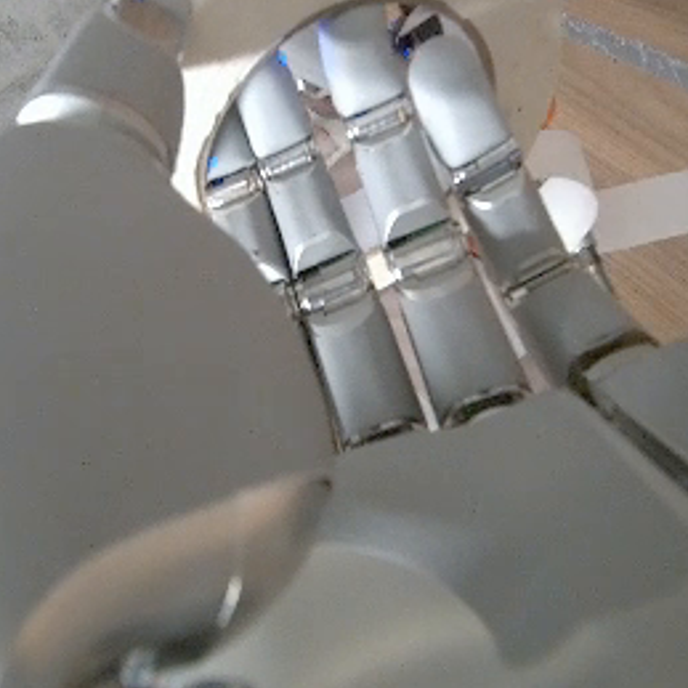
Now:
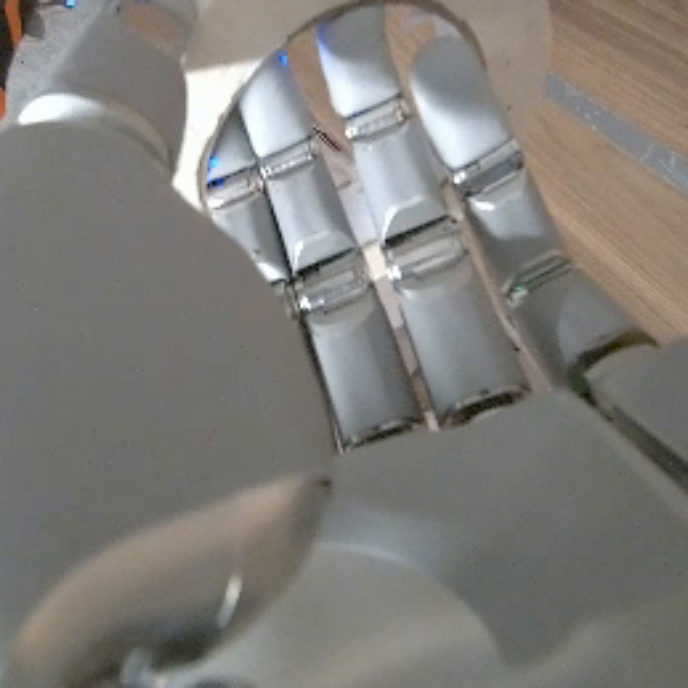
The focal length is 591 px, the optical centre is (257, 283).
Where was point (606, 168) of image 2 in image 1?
out of view
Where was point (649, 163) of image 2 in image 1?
out of view
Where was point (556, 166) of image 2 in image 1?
out of view
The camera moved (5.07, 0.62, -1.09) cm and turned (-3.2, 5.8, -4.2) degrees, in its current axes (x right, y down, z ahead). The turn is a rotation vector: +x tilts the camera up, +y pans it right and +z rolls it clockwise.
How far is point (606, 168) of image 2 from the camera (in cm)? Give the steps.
Same point in image 1: out of view, so can't triangulate
Estimated depth: about 38.6 cm
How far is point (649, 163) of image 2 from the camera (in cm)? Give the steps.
Same point in image 1: out of view, so can't triangulate
Estimated depth: about 35.4 cm
